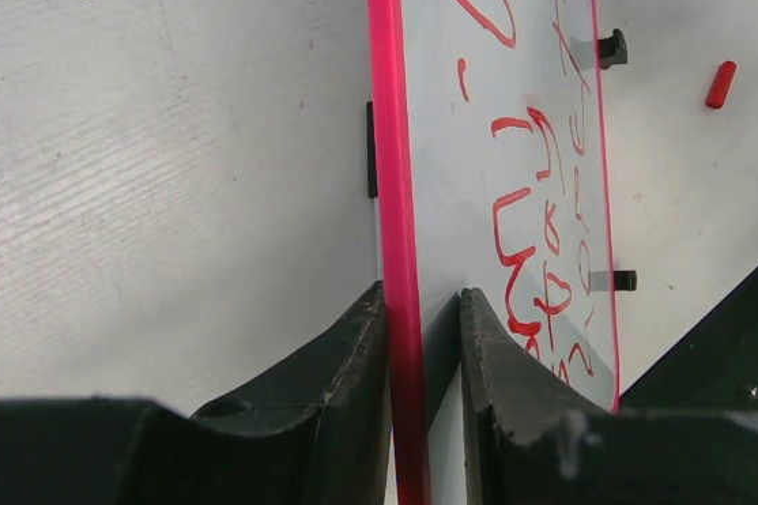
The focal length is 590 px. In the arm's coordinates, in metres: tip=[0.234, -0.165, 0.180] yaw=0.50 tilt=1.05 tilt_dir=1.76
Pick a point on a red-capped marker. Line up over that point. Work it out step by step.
Red-capped marker: pixel (724, 75)
Where the gripper would land: (282, 288)
Gap right in the image ≈ 0.329 m
Gap up in the image ≈ 0.164 m
Image right, in the arm's axes = (cos(yaw), sin(yaw)) = (cos(0.50), sin(0.50)) = (0.878, 0.479)
Image up, in the arm's axes = (-sin(yaw), cos(yaw)) = (-0.479, 0.878)
Move = gap right × image right + gap up × image up = 0.329 × (0.878, 0.479) + 0.164 × (-0.479, 0.878) = (0.210, 0.302) m
Goal = tip + move = (0.234, -0.165) + (0.210, 0.302) = (0.444, 0.137) m
Distance to move = √(0.210² + 0.302²) = 0.368 m
Lined up before moving (within 0.02 m)? 0.368 ≥ 0.02, so no
